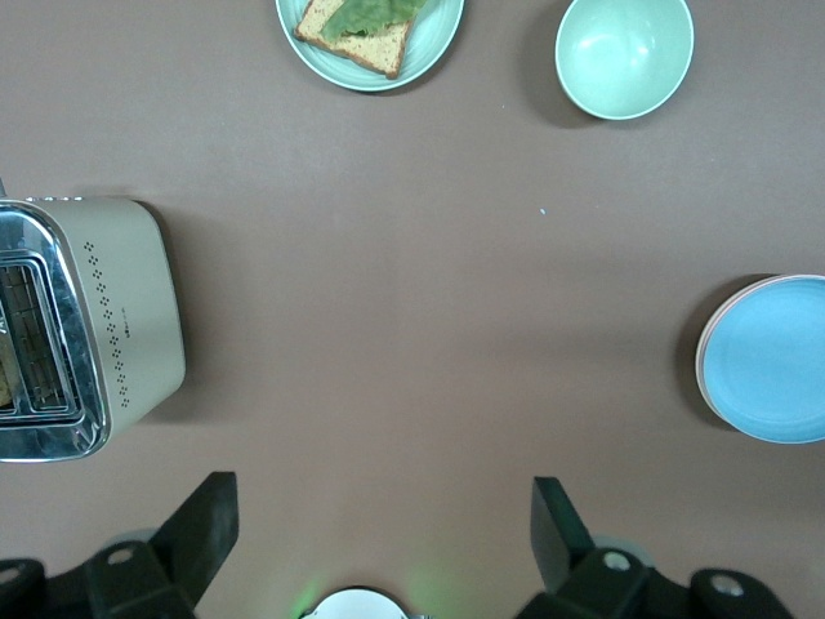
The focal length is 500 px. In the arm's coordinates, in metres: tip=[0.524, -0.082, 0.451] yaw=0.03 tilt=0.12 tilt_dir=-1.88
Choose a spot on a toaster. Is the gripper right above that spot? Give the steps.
Toaster: at (90, 323)
Where the gripper would land: (422, 292)
Offset right in the image ≈ -0.301 m
Offset up in the image ≈ 0.002 m
Image right, in the arm's axes = (cos(yaw), sin(yaw)) = (cos(0.03), sin(0.03)) = (1.000, 0.030)
Image up, in the arm's axes = (-sin(yaw), cos(yaw)) = (-0.030, 1.000)
Move = offset right × image right + offset up × image up = -0.301 × (1.000, 0.030) + 0.002 × (-0.030, 1.000) = (-0.301, -0.007) m
Goal = tip + move = (0.524, -0.082) + (-0.301, -0.007) = (0.223, -0.089) m
Distance to move = √((-0.301)² + (-0.007)²) = 0.301 m
Lined up (within 0.02 m)? 0.301 ≥ 0.02, so no
